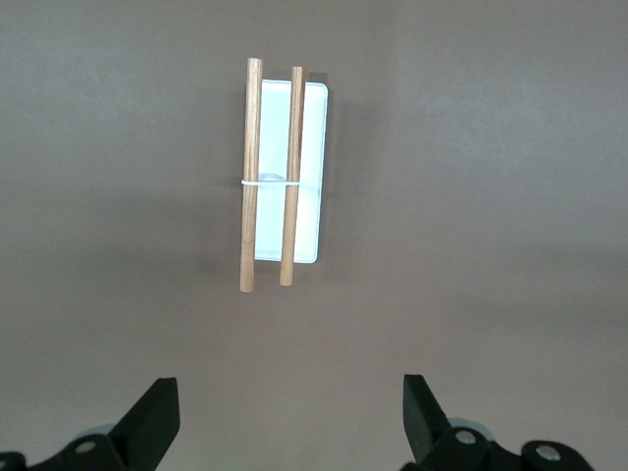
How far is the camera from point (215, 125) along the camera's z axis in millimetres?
508

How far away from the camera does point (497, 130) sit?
50.1cm

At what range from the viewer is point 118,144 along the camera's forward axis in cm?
51.6

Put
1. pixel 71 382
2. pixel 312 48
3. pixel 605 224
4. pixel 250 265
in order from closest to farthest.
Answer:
pixel 250 265 < pixel 312 48 < pixel 605 224 < pixel 71 382

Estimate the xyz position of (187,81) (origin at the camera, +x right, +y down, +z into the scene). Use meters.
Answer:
(-0.170, -0.207, 0.497)

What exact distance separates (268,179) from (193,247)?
0.485 feet

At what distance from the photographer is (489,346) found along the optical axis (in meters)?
0.57

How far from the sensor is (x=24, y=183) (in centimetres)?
53.0

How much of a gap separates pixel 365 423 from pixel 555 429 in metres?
0.30

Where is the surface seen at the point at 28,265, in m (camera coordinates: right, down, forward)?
(-0.425, 0.038, 0.556)

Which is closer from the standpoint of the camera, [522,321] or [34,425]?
[522,321]

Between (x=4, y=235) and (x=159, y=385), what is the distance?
0.57 meters

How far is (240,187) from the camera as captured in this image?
0.52 meters

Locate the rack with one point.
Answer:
[280,176]

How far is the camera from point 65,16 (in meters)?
0.48

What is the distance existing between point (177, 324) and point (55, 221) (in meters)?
0.23

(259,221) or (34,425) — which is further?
(34,425)

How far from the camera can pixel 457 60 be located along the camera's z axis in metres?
0.48
